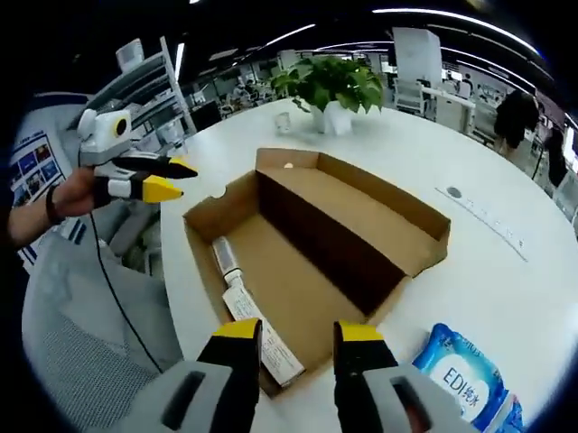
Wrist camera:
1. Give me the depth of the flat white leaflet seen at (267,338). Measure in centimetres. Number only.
15.4
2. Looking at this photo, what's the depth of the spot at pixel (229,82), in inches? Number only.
167.2
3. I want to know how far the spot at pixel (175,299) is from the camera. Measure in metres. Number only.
0.273
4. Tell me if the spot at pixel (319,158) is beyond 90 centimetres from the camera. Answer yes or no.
No.
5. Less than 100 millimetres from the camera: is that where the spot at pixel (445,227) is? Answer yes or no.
No.
